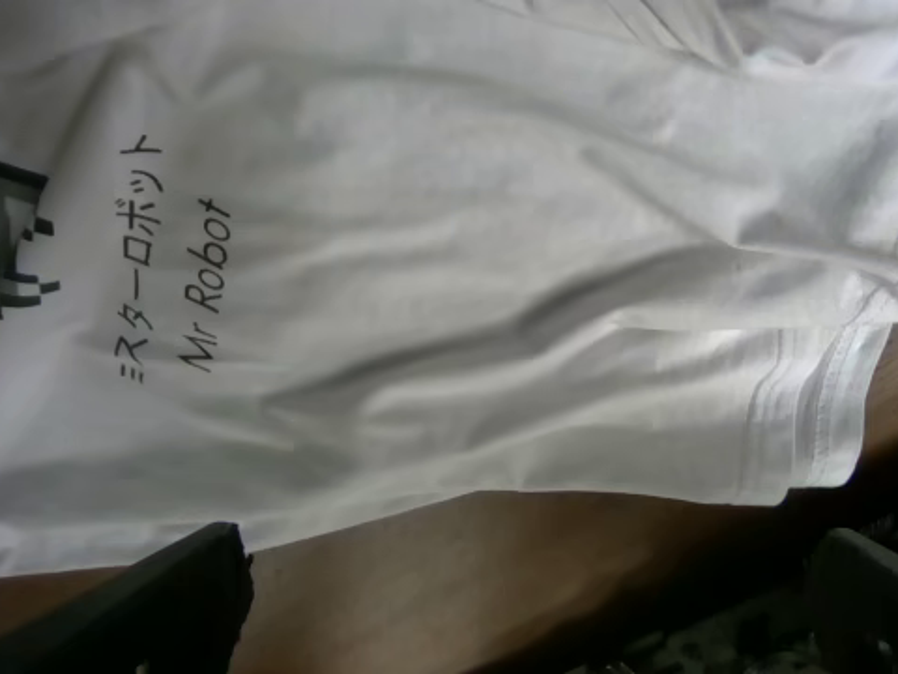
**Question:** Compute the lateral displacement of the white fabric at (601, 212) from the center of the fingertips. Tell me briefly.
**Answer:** Roughly 2.7 centimetres right.

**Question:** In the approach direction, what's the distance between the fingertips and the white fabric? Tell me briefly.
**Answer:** That'd be 16.0 centimetres.

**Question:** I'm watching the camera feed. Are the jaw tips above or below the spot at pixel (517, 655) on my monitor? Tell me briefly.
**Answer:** In the picture, the jaw tips are above the spot at pixel (517, 655).

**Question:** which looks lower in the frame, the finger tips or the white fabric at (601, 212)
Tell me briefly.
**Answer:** In the frame, the finger tips appear lower than the white fabric at (601, 212).

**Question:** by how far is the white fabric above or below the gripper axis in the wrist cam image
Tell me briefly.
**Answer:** Move 1.7 centimetres up.

